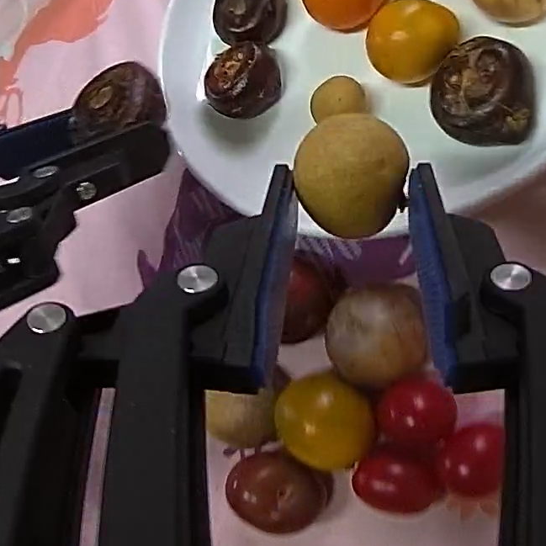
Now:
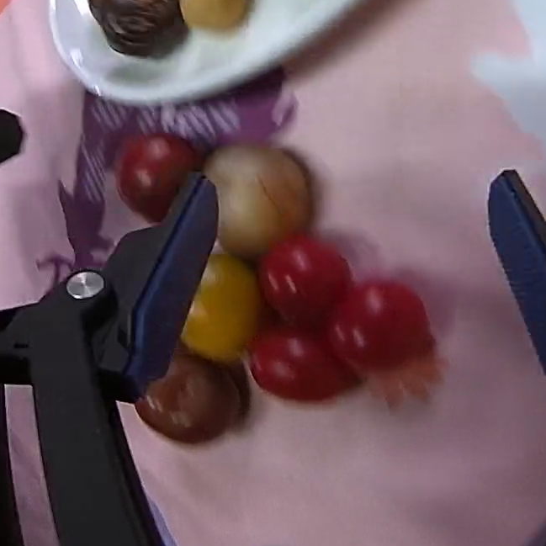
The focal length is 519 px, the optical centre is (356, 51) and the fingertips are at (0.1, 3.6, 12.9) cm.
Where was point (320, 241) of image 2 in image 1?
[435, 383]
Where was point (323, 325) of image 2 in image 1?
[429, 454]
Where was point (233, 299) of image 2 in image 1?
[346, 422]
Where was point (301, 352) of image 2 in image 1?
[399, 472]
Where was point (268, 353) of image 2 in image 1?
[371, 471]
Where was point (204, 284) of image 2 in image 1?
[318, 403]
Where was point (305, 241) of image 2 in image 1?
[424, 384]
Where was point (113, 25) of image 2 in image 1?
[230, 117]
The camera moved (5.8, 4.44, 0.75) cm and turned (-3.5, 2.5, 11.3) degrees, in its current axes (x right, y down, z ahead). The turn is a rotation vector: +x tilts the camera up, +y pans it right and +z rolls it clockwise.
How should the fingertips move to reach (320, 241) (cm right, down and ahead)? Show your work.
Same point in image 1: (435, 383)
Lens distortion: too large to triangulate
Depth by eye ≈ 16.3 cm
Right of the camera ≈ -1.2 cm
Down from the camera ≈ 6.3 cm
Offset = (right, down, depth) - fingertips = (-1.2, 6.3, 16.3) - (0.1, 3.6, 12.9) = (-1.3, 2.7, 3.4) cm
Would the fingertips close on that exact spot? no
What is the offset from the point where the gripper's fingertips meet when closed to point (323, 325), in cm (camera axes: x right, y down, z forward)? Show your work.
Same point in image 1: (429, 454)
Lens distortion: too large to triangulate
Depth by eye ≈ 14.8 cm
Right of the camera ≈ -1.1 cm
Down from the camera ≈ 8.7 cm
Offset = (right, down, depth) - fingertips = (-1.1, 8.7, 14.8) - (0.1, 3.6, 12.9) = (-1.2, 5.1, 1.9) cm
Would the fingertips close on that exact spot? no
